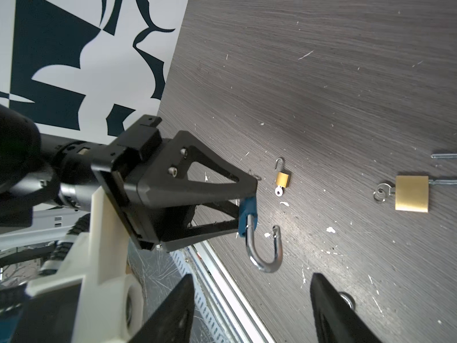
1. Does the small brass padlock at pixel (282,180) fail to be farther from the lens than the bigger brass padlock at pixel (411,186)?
no
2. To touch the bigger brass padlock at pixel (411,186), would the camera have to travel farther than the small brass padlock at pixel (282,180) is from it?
no
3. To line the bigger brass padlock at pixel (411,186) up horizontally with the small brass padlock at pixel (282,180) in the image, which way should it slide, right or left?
left
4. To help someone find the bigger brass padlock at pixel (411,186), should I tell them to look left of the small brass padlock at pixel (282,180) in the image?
no
